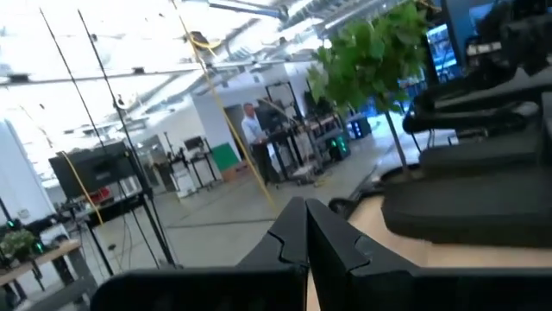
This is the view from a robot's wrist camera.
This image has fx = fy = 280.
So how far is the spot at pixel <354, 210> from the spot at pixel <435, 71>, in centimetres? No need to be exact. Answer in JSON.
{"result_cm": 73}
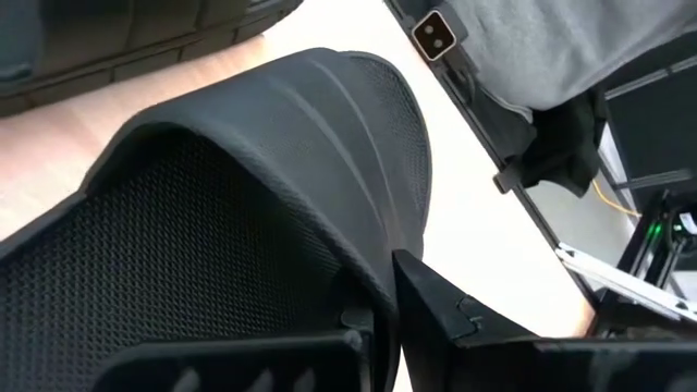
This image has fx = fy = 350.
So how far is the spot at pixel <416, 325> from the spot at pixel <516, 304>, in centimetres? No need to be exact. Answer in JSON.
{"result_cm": 39}
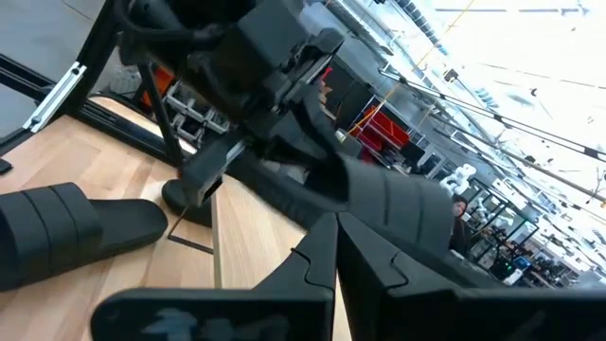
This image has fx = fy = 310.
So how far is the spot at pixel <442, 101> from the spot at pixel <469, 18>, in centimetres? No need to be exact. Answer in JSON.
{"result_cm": 133}
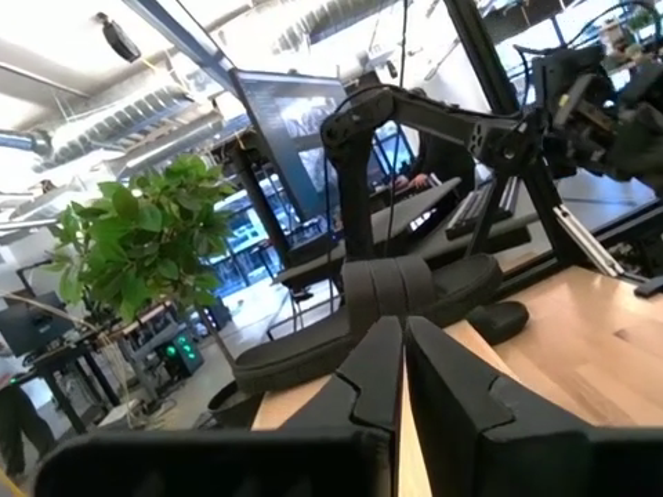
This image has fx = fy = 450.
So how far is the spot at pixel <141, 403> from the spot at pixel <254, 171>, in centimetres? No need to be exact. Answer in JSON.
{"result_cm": 392}
